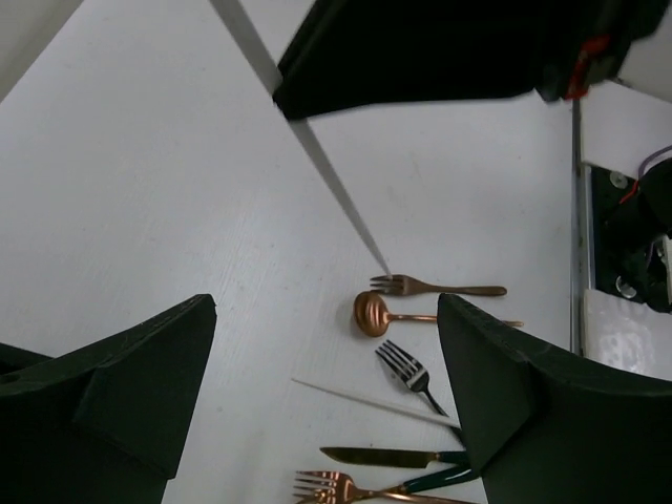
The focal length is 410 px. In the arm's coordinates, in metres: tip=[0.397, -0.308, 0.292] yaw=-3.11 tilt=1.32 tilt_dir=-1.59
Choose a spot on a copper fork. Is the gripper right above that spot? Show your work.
Copper fork: at (395, 284)
Spot straight below the gripper: (279, 390)
Gap right in the image ~ 0.122 m
Gap up in the image ~ 0.115 m
Image right, in the arm's axes = (cos(yaw), sin(yaw)) = (cos(-3.11), sin(-3.11)) = (-1.000, -0.032)
Image up, in the arm's axes = (-sin(yaw), cos(yaw)) = (0.032, -1.000)
Move = gap right * image right + gap up * image up = 0.122 * (-1.000, -0.032) + 0.115 * (0.032, -1.000) = (-0.118, -0.119) m
New position = tip + move = (0.397, -0.308) + (-0.118, -0.119) = (0.279, -0.427) m
Distance to move = sqrt((-0.118)**2 + (-0.119)**2) = 0.168 m
Lined up (within 0.02 m)? 0.168 >= 0.02, so no
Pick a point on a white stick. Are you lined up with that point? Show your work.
White stick: at (431, 417)
Spot straight below the gripper: (279, 390)
Gap right in the image ~ 0.153 m
Gap up in the image ~ -0.025 m
Image right, in the arm's axes = (cos(yaw), sin(yaw)) = (cos(-3.11), sin(-3.11)) = (-1.000, -0.032)
Image up, in the arm's axes = (-sin(yaw), cos(yaw)) = (0.032, -1.000)
Move = gap right * image right + gap up * image up = 0.153 * (-1.000, -0.032) + (-0.025) * (0.032, -1.000) = (-0.154, 0.020) m
New position = tip + move = (0.397, -0.308) + (-0.154, 0.020) = (0.243, -0.288) m
Distance to move = sqrt((-0.154)**2 + 0.020**2) = 0.155 m
Lined up (within 0.02 m)? 0.155 >= 0.02, so no
